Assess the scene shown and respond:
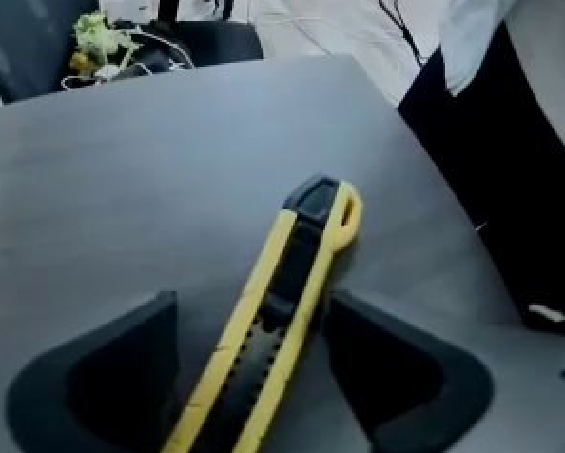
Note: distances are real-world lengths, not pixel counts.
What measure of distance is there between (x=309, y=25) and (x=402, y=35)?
2.294ft

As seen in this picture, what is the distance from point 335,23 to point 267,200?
6.386ft

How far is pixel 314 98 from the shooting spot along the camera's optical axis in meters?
0.171

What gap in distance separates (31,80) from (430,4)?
2882mm

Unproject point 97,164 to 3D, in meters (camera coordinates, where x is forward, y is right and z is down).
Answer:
(0.130, -0.096, -0.029)

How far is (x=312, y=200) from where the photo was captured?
115 millimetres

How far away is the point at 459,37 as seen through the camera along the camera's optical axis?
15.4cm

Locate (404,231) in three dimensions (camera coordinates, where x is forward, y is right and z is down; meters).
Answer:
(0.141, 0.060, 0.004)

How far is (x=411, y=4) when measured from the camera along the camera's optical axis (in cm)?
183.3

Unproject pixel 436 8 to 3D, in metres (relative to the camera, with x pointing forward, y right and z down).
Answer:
(1.887, 1.415, -1.804)

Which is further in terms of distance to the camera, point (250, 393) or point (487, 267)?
point (487, 267)

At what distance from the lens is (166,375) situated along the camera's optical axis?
0.087 metres

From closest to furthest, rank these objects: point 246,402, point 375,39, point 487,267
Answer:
point 246,402 < point 487,267 < point 375,39

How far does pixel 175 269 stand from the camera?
119 millimetres

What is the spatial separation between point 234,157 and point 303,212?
54 millimetres

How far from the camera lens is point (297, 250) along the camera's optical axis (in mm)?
111

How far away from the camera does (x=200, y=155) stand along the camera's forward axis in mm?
142

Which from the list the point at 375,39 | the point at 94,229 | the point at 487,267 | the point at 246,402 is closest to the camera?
the point at 246,402

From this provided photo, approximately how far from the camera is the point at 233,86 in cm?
16.5

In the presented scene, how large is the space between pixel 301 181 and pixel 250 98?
2.60 inches

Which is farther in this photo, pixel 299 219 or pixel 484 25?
pixel 484 25

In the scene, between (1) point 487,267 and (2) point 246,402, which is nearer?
(2) point 246,402

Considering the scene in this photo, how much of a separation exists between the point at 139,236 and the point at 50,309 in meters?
0.050
